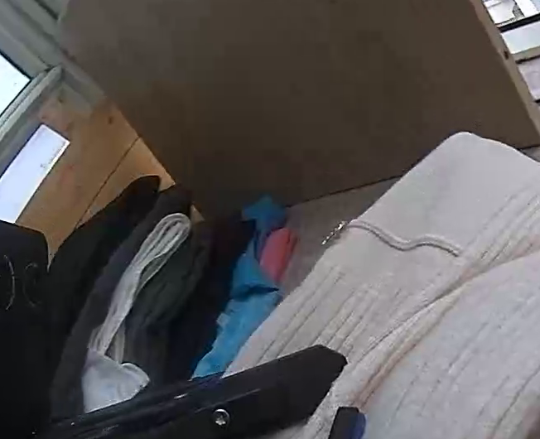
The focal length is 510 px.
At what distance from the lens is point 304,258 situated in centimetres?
49.0

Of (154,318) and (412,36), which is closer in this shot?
(412,36)

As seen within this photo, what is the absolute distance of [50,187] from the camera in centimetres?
76.0

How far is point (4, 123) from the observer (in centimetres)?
76.7

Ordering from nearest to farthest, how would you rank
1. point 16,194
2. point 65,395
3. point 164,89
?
point 65,395, point 164,89, point 16,194

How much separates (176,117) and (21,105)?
359mm

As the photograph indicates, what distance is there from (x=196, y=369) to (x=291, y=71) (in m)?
0.28

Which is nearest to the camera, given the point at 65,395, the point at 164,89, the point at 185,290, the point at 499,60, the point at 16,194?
the point at 499,60

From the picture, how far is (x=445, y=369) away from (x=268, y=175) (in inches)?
19.22

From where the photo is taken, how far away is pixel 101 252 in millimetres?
501

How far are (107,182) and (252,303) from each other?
421 millimetres

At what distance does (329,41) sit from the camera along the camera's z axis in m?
0.40

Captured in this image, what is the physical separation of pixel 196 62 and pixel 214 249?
0.650 feet

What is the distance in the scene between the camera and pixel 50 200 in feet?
2.47

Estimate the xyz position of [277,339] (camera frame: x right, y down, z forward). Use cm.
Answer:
(0.2, 3.6, 15.3)

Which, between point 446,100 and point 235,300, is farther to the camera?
point 235,300

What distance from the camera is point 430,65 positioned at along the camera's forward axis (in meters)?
0.35

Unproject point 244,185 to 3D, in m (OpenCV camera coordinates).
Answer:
(-0.031, -0.040, 0.618)

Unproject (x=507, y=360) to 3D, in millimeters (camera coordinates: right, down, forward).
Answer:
(44, 26, 85)

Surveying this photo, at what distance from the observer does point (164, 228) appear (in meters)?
0.51

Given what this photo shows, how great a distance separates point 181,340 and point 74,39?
481 millimetres

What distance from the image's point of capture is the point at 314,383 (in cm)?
13.1

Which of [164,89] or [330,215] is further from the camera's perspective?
[164,89]
